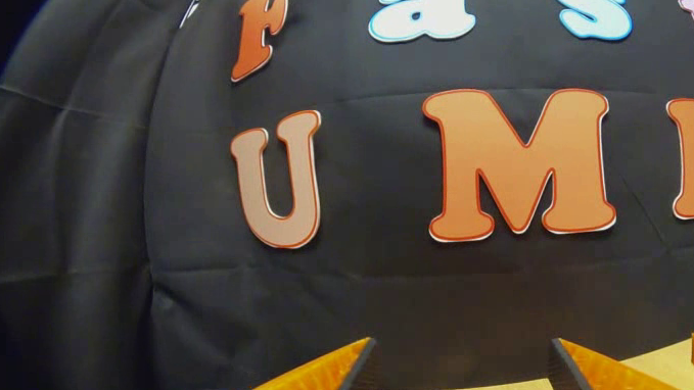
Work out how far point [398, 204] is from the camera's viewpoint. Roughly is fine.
Around 61 centimeters.

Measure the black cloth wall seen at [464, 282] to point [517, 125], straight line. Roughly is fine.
Around 36 centimeters.

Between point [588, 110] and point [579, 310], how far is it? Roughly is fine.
Around 46 centimeters.

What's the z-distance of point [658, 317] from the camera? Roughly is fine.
Around 41 centimeters.

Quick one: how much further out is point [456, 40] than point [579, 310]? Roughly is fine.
Around 11 centimeters.

